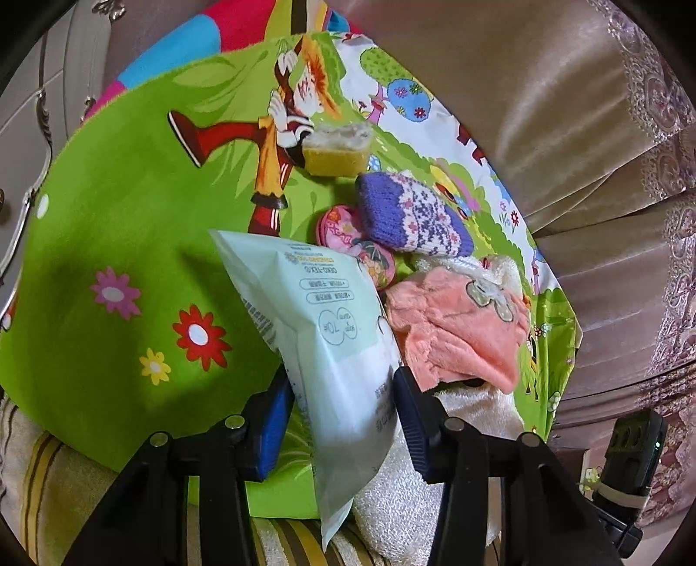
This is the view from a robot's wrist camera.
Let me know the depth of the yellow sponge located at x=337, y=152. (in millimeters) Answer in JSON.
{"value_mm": 185}

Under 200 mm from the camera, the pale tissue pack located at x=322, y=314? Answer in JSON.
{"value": true}

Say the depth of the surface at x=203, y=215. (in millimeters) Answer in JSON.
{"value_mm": 132}

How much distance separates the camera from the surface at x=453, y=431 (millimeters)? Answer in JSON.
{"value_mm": 73}

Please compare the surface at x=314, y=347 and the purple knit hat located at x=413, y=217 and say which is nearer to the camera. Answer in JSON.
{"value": "surface at x=314, y=347"}

